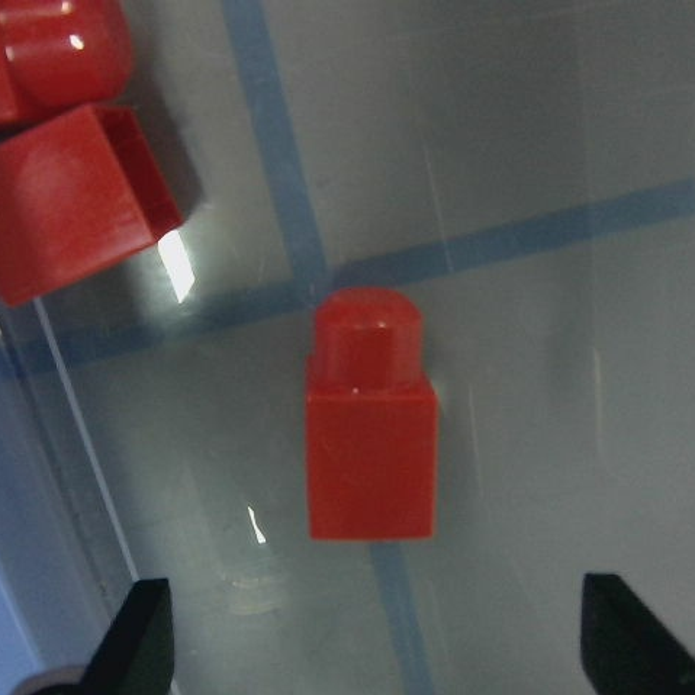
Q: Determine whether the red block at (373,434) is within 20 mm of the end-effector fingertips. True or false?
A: False
